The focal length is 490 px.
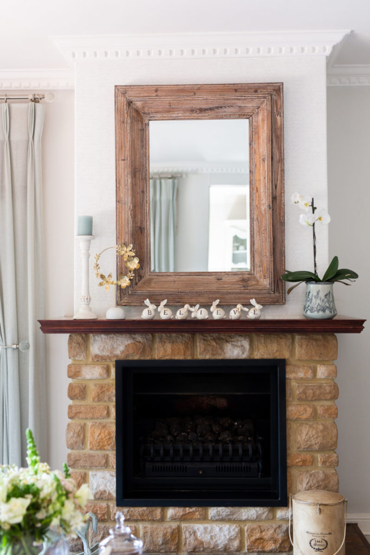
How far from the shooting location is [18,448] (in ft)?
9.55

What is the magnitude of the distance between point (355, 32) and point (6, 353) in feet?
8.80

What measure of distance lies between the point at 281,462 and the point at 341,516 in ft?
1.20

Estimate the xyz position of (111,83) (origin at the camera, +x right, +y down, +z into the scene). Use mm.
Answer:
(-406, -1077, 2697)

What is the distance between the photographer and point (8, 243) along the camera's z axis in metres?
3.00

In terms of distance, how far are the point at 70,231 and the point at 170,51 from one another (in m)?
1.23

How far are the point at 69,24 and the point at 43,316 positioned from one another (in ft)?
5.42

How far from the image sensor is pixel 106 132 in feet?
8.84

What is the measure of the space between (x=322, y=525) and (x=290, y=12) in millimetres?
2484

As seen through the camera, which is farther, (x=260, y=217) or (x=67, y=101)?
(x=67, y=101)

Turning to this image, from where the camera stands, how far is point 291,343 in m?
2.57

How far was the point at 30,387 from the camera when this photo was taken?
294 cm

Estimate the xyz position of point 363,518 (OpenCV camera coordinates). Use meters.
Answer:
(1.07, 1.45, 2.91)

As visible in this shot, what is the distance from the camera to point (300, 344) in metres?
2.55

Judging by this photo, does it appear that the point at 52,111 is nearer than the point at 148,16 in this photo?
No

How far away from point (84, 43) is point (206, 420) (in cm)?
220

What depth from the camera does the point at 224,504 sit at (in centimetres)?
253

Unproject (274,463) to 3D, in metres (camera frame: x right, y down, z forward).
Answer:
(0.48, 0.99, 2.58)

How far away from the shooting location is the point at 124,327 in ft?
7.99

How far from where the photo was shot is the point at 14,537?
126 cm

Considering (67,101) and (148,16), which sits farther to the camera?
(67,101)
